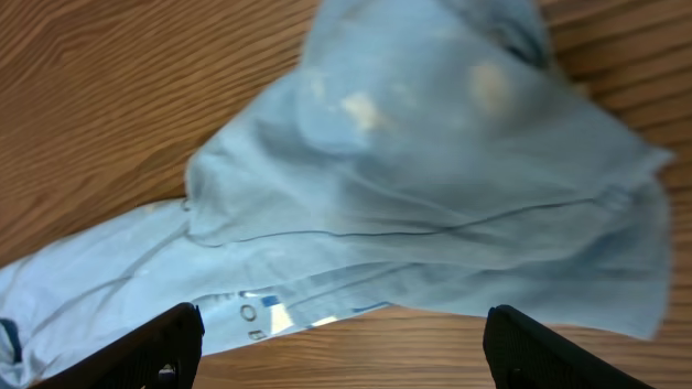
- Ranking the spot at (177, 333) and the spot at (140, 228) by distance from the camera, which comes out farther?
- The spot at (140, 228)
- Ranking the spot at (446, 174) and the spot at (295, 235) by distance from the camera, which comes out farther?
- The spot at (295, 235)
- Ranking the spot at (616, 346) and the spot at (343, 93) by distance from the camera, which comes out farther?
- The spot at (616, 346)
- How far is the spot at (140, 228) located from the spot at (446, 174)?
- 229 mm
